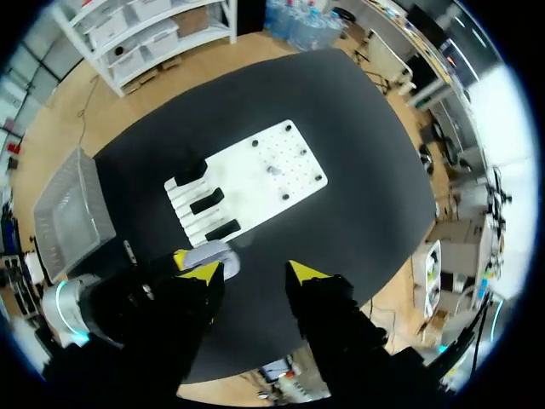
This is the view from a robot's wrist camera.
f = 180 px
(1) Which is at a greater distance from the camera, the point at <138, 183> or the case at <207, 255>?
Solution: the point at <138, 183>
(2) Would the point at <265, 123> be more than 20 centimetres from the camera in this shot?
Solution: yes
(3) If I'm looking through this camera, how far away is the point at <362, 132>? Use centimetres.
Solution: 39 centimetres
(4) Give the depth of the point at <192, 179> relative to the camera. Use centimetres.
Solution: 31 centimetres
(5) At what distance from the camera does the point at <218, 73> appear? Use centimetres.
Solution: 117 centimetres
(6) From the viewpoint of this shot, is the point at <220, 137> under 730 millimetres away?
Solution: yes
